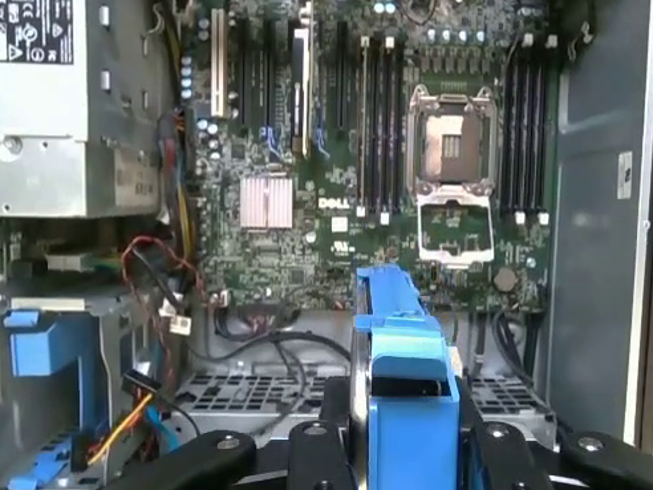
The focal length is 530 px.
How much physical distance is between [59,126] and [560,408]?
0.42 m

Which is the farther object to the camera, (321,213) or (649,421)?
(321,213)

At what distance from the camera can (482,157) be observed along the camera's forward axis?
17.43 inches

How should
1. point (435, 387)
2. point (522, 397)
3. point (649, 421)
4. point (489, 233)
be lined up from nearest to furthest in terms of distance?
point (435, 387) → point (649, 421) → point (522, 397) → point (489, 233)

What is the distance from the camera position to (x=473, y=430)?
4.55 inches

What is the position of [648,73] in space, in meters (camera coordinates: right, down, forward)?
(0.192, -0.102, 0.300)

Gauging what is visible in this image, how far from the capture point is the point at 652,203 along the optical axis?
306mm

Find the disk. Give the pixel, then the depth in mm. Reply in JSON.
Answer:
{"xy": [406, 414], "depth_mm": 120}

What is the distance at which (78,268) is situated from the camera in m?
0.38

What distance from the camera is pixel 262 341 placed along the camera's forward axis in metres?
0.45

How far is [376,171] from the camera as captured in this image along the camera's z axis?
1.461ft

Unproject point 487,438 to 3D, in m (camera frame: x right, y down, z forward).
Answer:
(0.035, 0.042, 0.110)

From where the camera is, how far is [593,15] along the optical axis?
38.0cm

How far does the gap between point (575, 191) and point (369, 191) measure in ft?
0.55

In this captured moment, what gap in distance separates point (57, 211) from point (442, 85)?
0.31 m

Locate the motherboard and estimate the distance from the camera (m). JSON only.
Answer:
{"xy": [369, 122], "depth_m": 0.441}

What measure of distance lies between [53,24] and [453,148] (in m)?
0.30

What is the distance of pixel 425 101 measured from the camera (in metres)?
0.44
